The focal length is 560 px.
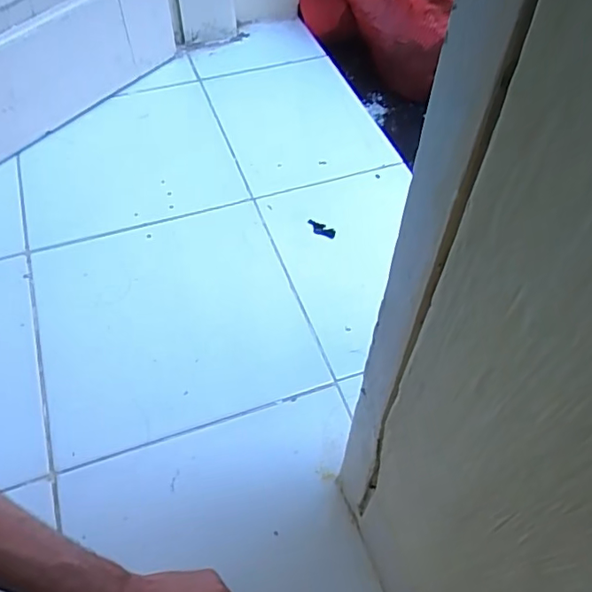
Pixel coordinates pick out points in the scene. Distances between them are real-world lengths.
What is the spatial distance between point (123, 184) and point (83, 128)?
10.6cm

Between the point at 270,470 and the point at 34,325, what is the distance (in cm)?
32.9

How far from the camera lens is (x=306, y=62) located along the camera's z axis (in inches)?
37.73

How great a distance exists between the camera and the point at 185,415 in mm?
576

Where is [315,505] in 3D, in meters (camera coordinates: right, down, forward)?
(0.018, 0.196, 0.523)

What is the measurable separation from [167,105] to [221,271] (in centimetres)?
36.5

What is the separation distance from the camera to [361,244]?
0.709 metres

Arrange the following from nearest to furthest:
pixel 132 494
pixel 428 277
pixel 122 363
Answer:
pixel 428 277 < pixel 132 494 < pixel 122 363

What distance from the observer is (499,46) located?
0.158 metres

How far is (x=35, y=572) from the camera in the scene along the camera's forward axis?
0.390m

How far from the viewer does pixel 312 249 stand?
0.723 m

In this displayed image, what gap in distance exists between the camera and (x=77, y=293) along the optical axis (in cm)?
66.5

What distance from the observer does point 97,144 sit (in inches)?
34.85

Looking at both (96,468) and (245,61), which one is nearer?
(96,468)

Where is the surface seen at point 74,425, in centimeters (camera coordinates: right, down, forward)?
(-22.9, 13.5, 57.8)

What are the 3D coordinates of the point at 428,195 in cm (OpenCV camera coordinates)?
(5.3, -4.0, 22.4)

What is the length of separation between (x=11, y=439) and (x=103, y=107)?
0.500 metres

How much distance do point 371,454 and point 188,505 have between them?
0.218 meters

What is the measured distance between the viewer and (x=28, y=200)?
83.8cm

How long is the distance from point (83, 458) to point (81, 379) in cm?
9.6

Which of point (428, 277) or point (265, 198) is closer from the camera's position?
point (428, 277)

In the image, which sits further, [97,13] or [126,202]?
[126,202]

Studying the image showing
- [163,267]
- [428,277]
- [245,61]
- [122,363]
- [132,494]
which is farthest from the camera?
[245,61]
